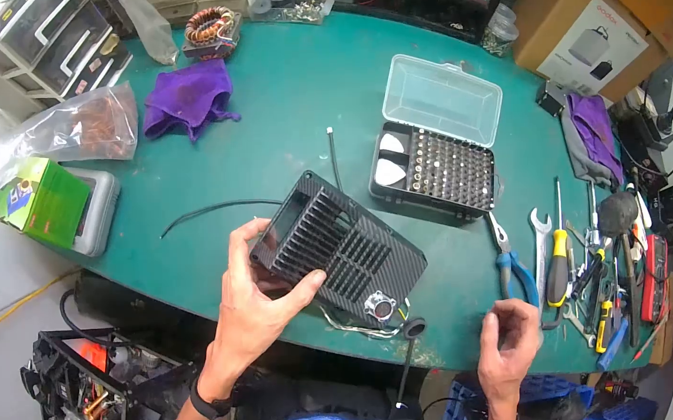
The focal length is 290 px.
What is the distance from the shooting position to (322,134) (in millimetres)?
383

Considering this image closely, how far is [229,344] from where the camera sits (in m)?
0.25

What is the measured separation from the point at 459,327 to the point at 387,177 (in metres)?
0.21

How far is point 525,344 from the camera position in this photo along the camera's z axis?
0.797 feet

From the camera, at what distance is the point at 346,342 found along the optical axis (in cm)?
31.8

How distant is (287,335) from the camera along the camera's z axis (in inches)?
12.55

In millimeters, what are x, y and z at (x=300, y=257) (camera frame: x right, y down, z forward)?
(-32, 42, 256)

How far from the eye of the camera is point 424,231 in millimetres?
351

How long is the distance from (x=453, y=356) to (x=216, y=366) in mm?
283

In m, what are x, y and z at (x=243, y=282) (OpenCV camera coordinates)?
(-0.085, 0.066, 0.252)

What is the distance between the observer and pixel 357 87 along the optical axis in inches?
16.10

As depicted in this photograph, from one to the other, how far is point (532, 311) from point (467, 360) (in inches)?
4.53

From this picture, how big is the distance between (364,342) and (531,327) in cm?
19.6

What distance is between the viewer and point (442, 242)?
350 millimetres

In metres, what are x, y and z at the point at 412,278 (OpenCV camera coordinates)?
(0.083, 0.074, 0.304)

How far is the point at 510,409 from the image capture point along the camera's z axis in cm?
25.8
